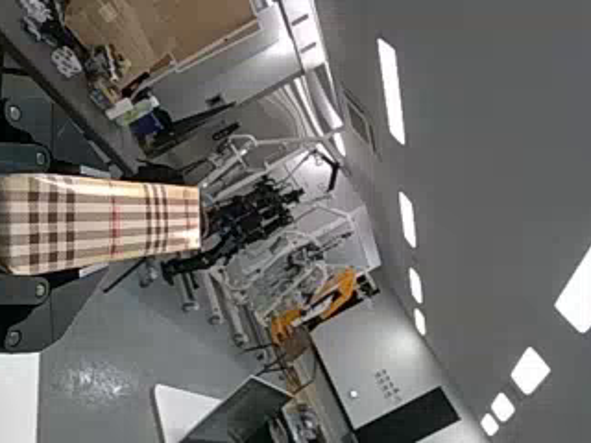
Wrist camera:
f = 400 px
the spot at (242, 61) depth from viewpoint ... 539cm
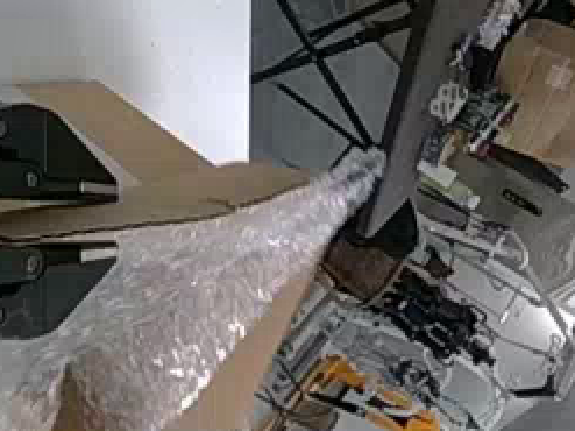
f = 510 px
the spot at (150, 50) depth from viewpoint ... 34cm
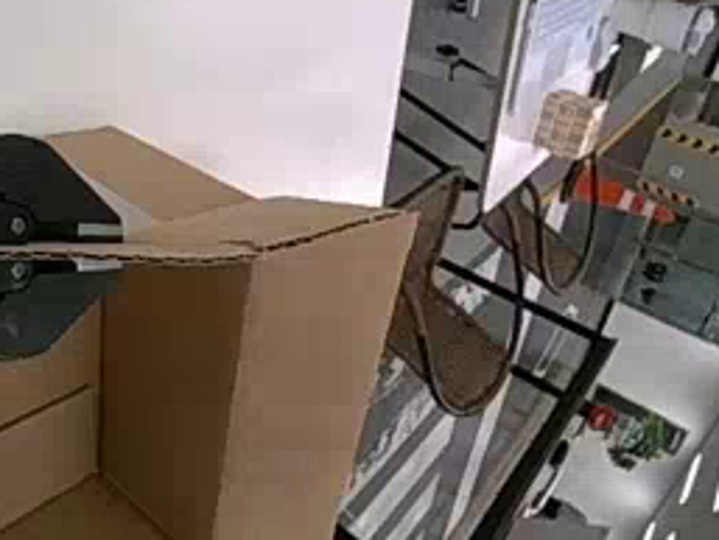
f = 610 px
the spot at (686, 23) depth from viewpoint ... 119cm
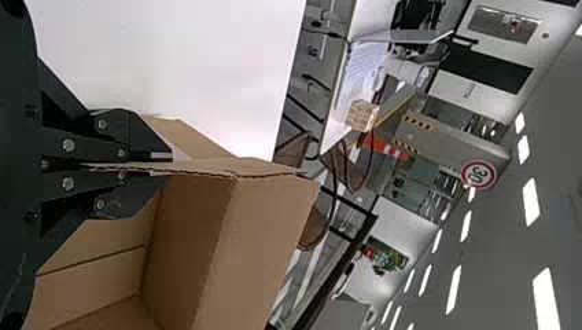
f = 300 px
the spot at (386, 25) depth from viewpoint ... 113cm
